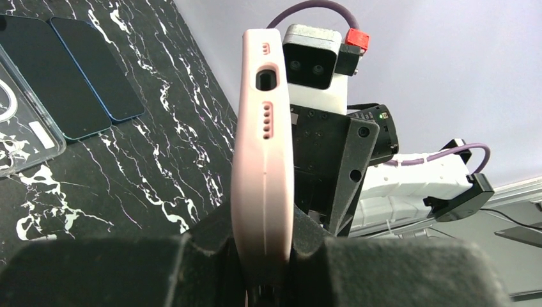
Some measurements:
Query: Estimate the pink phone case at (262,173)'s real width, not how big it looks in the image.
Result: Close to 0.014 m.
Query: Range to the pink phone case at (262,173)?
Result: Roughly 0.063 m.
